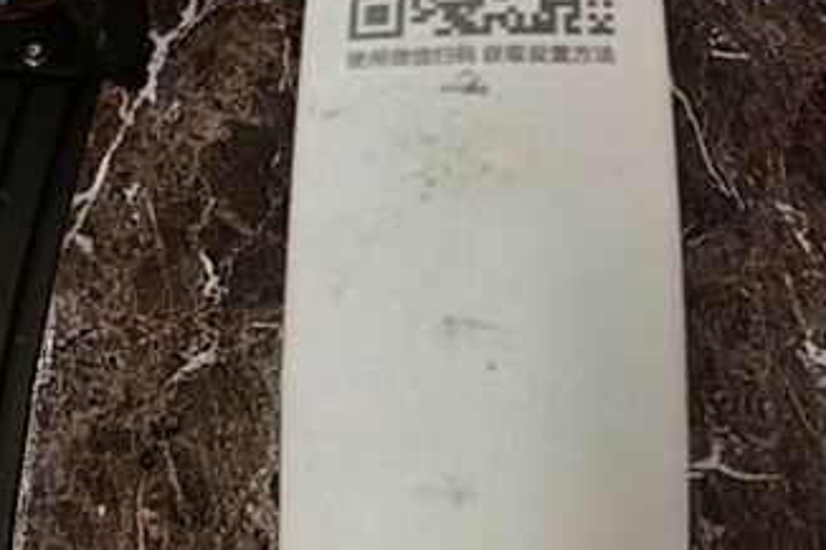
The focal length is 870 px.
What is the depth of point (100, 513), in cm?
37.0
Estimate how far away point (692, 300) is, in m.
0.530
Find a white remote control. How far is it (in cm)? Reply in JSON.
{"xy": [487, 371], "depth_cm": 7.2}
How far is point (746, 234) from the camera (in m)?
0.571
